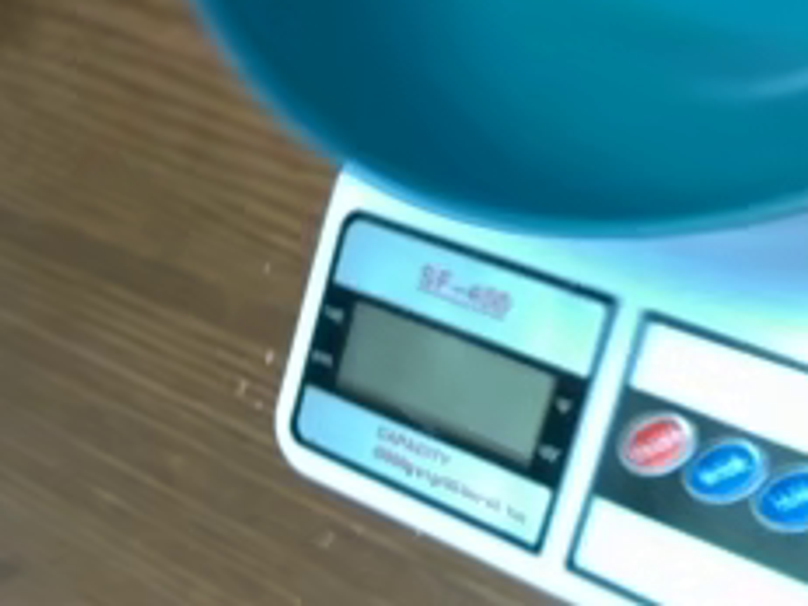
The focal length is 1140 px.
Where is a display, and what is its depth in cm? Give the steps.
Location: (421, 373)
Edge pixels: (426, 426), (460, 341)
Span in pixels = √((460 - 426)² + (426 - 341)²) = 92 px
True span ≈ 2.0 cm
Distance = focal length × true span / span in pixels = 1140 × 2.0 / 92 = 24.8 cm
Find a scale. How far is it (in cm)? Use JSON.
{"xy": [708, 425], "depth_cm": 21.8}
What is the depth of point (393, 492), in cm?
24.9
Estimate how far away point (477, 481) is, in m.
0.240
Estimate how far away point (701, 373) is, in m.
0.219
